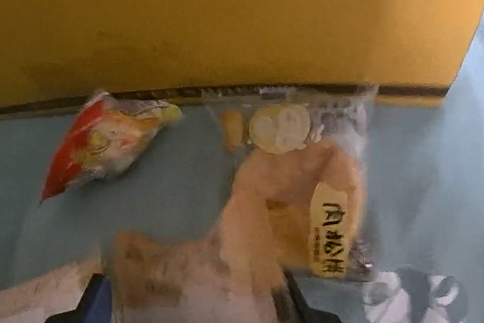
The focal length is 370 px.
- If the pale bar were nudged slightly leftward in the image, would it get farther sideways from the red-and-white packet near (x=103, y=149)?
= yes
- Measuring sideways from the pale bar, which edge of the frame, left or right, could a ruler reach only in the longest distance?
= right
